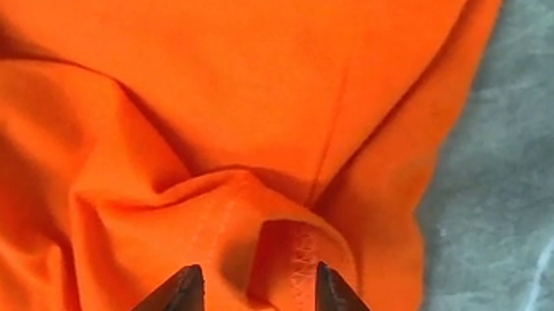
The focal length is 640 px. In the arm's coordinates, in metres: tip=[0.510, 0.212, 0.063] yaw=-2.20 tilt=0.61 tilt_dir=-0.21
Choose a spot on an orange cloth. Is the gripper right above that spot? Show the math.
Orange cloth: pixel (92, 58)
Spot straight below the gripper: (289, 241)
Error right in the image: about -0.057 m
Error up in the image: about 0.048 m
Image right, in the arm's axes = (cos(yaw), sin(yaw)) = (cos(-2.20), sin(-2.20)) = (-0.589, -0.808)
Image up, in the arm's axes = (-sin(yaw), cos(yaw)) = (0.808, -0.589)
Move = error right * image right + error up * image up = -0.057 * (-0.589, -0.808) + 0.048 * (0.808, -0.589) = (0.072, 0.018) m
Goal = tip + move = (0.510, 0.212) + (0.072, 0.018) = (0.582, 0.230) m
Length of the move = sqrt(0.072^2 + 0.018^2) = 0.074 m
Lined up (within 0.02 m)? 0.074 >= 0.02, so no
